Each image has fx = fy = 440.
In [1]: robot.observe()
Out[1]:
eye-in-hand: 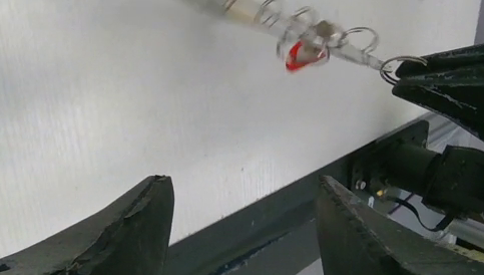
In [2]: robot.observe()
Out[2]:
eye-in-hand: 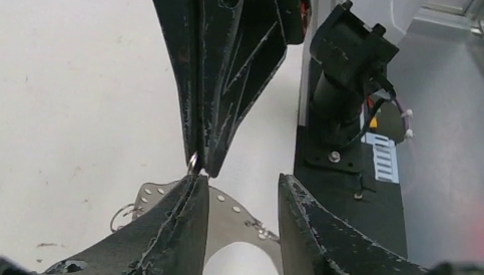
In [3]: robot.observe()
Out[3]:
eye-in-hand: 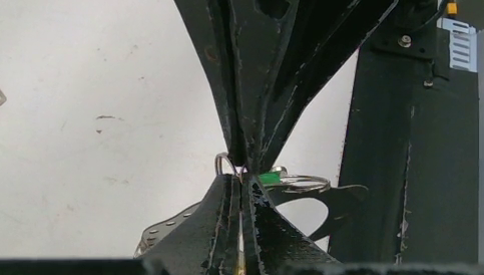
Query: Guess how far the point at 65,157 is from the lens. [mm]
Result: 405
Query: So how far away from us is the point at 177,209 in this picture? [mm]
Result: 385
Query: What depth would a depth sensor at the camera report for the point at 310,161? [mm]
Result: 409
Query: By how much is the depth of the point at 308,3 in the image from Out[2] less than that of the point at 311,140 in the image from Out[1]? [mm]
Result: 230
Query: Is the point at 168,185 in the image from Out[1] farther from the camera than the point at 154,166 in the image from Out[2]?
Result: Nope
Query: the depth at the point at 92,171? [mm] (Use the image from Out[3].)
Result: 399
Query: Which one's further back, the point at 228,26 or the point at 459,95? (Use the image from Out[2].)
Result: point at 459,95
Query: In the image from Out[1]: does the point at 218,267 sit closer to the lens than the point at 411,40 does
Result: Yep
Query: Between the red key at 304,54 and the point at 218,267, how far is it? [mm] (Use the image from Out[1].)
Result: 208
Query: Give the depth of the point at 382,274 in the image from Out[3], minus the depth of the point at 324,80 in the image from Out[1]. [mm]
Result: -396
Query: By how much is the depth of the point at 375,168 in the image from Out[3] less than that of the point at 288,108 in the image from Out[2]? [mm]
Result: 152
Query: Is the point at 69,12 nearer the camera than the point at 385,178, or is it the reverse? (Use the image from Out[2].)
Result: point at 385,178
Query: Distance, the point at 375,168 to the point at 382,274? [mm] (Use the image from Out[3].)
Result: 392
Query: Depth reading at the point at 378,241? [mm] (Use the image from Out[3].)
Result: 375
